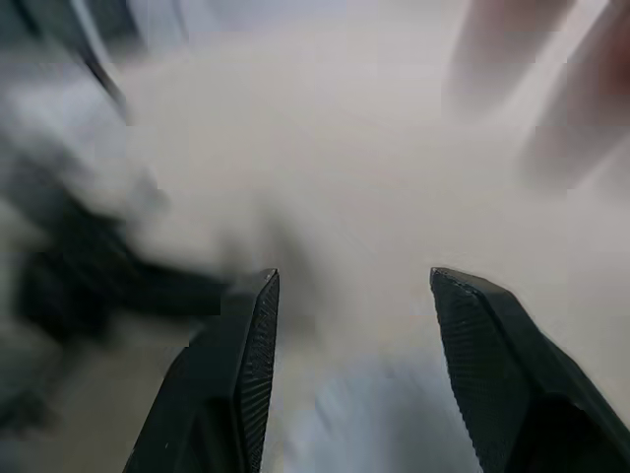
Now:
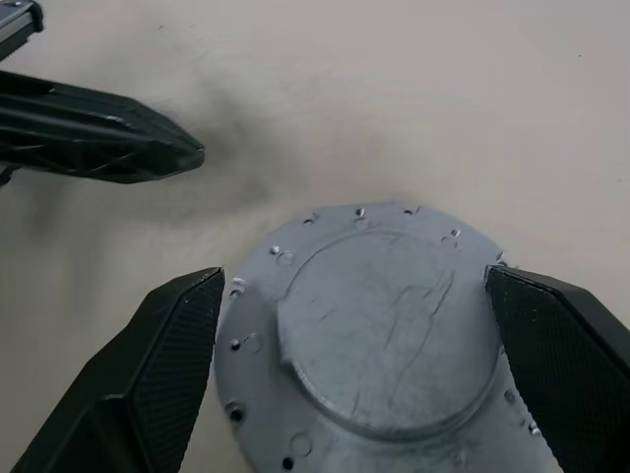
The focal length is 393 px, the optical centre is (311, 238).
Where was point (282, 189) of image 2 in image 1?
[343, 319]
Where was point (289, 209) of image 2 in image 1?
[350, 339]
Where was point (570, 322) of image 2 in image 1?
on the gripper
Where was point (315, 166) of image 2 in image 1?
[371, 297]
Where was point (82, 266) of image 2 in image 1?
hidden
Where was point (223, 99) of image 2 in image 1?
[292, 226]
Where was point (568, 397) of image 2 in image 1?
on the gripper
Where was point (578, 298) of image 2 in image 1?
on the gripper
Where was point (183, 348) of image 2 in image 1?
on the gripper
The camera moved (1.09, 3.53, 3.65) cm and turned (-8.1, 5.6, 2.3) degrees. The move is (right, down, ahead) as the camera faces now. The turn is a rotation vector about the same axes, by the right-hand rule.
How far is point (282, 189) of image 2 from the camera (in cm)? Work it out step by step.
Match in image 1: (343, 319)
Lens distortion: small
With the camera's turn undone = (343, 319) rotated by (8.1, -5.6, -2.3) degrees = (306, 262)
Shift in y = 262 - 189 = 73 px
Pixels from centre = 262 - 238 = 24 px
Depth = (focal length * move down - pixels from centre * move ahead) / shift = (393 * 3.53 - 24 * 3.65) / 73 = (1387.29 - 87.6) / 73 = 1299.69 / 73 = 17.8 cm
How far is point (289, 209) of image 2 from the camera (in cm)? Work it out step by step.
Match in image 1: (350, 339)
Lens distortion: small
With the camera's turn undone = (350, 339) rotated by (8.1, -5.6, -2.3) degrees = (314, 280)
Shift in y = 280 - 209 = 71 px
Pixels from centre = 280 - 238 = 42 px
Depth = (focal length * move down - pixels from centre * move ahead) / shift = (393 * 3.53 - 42 * 3.65) / 71 = (1387.29 - 153.3) / 71 = 1233.99 / 71 = 17.4 cm
